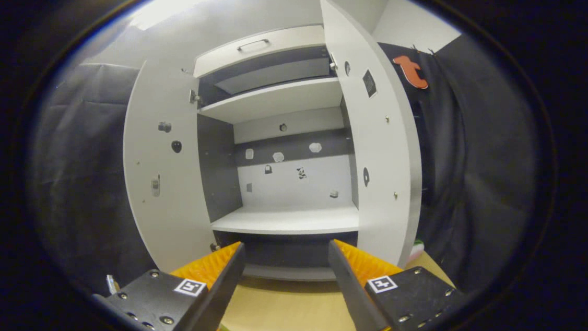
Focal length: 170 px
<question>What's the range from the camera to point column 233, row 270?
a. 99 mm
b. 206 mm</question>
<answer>a</answer>
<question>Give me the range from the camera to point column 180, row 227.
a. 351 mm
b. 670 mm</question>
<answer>a</answer>
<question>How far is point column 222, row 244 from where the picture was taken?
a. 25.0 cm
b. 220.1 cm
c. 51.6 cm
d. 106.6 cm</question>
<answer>c</answer>
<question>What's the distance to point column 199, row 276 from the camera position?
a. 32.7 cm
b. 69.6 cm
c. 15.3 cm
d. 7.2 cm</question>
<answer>d</answer>
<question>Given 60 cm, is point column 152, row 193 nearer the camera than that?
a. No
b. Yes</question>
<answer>b</answer>
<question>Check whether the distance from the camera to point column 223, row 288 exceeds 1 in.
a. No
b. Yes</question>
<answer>b</answer>
